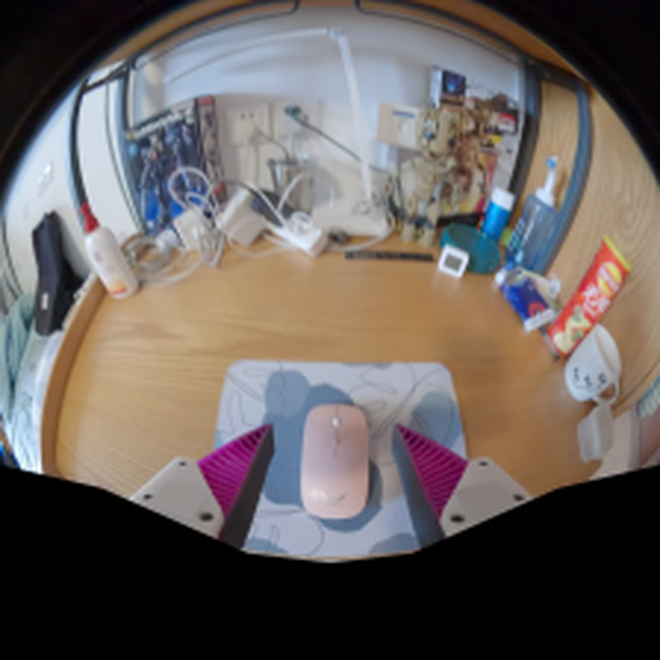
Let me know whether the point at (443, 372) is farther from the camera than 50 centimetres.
no
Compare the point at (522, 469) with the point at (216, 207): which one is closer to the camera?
the point at (522, 469)
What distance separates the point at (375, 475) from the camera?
25.6 centimetres
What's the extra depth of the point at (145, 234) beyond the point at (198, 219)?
7.3 centimetres
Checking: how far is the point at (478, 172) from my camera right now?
43.9 centimetres
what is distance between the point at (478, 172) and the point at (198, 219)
65.0 centimetres
